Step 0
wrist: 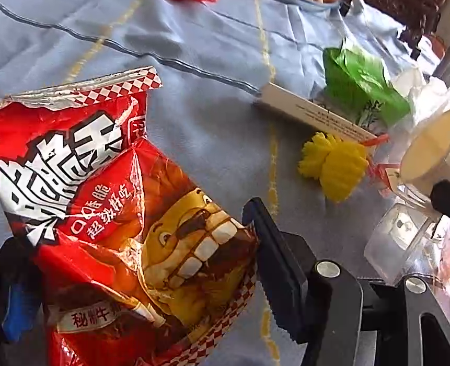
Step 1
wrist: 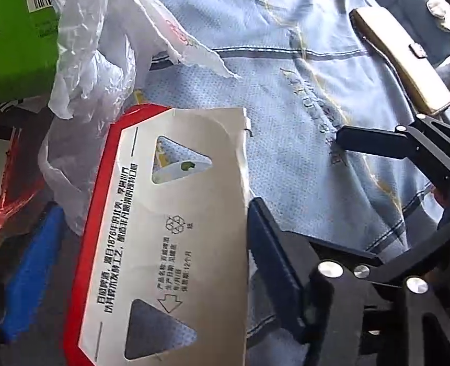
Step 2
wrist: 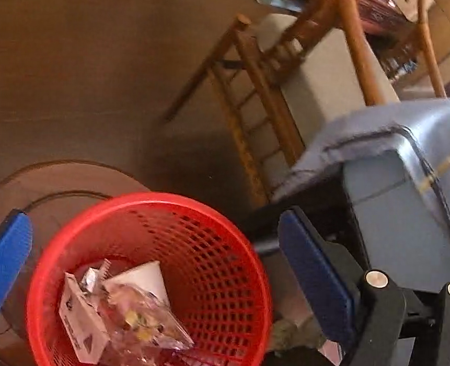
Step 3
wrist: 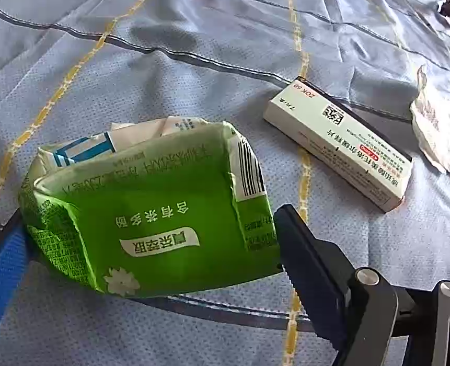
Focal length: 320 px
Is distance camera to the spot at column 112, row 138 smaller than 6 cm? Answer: no
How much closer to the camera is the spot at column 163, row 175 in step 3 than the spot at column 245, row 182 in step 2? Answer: 96.8 cm
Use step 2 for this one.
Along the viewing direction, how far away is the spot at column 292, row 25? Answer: 54.6 cm
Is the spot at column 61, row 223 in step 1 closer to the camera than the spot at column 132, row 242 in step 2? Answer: yes
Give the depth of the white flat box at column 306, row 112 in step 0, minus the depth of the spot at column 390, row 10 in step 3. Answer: -18.7 cm
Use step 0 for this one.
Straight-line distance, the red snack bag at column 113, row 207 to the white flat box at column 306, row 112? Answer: 17.4 cm
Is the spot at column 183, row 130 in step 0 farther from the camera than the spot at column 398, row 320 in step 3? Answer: yes
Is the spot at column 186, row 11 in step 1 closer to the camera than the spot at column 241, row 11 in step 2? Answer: yes
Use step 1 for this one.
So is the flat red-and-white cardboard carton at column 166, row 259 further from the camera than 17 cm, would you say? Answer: no
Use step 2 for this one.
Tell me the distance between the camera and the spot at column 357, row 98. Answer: 66.3 cm
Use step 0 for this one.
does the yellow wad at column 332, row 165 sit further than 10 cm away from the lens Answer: yes
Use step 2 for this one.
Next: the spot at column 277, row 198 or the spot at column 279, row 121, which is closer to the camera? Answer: the spot at column 277, row 198
